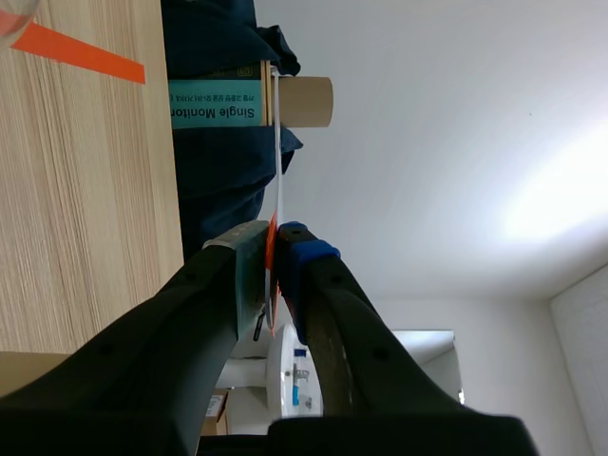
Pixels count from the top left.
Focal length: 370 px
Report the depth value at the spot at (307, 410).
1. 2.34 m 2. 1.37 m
1
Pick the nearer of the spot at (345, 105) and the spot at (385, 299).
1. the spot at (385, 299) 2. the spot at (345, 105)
2
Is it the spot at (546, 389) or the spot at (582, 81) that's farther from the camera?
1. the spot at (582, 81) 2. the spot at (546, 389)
2
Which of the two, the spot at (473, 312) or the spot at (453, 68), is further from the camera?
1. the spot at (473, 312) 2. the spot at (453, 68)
1
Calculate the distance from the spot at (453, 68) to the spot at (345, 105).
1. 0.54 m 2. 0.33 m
2
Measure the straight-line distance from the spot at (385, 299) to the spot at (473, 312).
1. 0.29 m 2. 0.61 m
2
